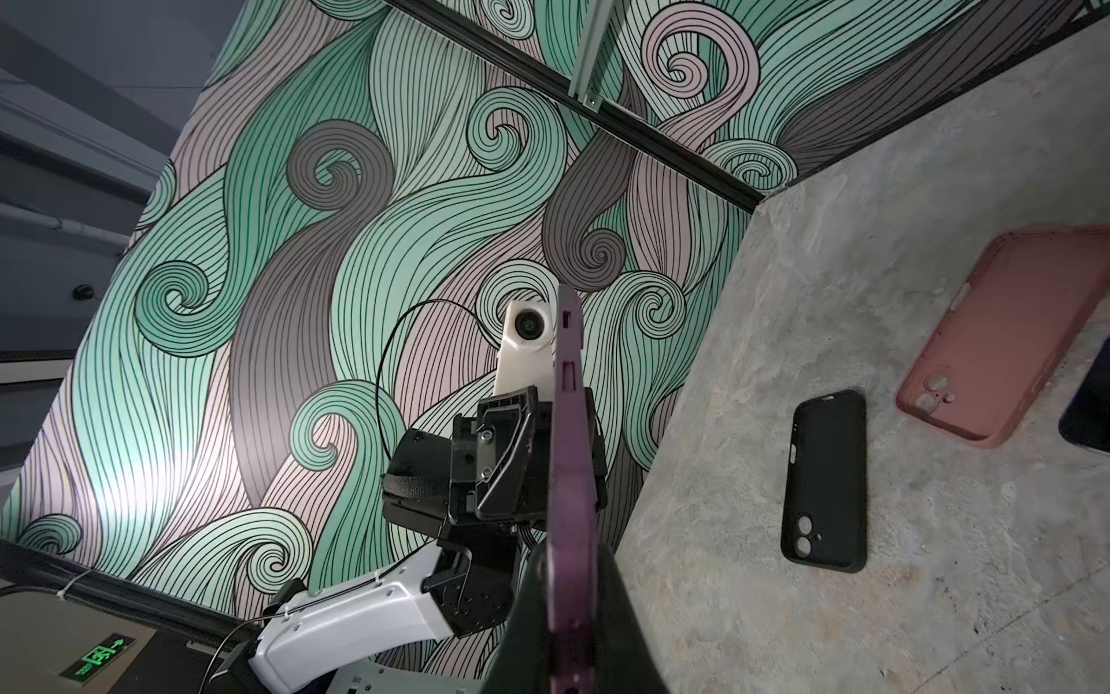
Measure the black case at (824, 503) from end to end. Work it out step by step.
Physical span ≈ 15.3 cm
Opposite edges: (824, 395), (824, 568)
Span in the image = 568 - 395 = 173 px
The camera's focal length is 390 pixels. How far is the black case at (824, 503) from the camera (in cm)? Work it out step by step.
Depth = focal length * physical span / span in the image = 390 * 15.3 / 173 = 34.5 cm
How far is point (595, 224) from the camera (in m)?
0.743
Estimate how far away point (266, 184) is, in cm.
64.5
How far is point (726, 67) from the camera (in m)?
0.556
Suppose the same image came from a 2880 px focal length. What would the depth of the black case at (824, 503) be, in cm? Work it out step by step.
Depth = focal length * physical span / span in the image = 2880 * 15.3 / 173 = 254.7 cm
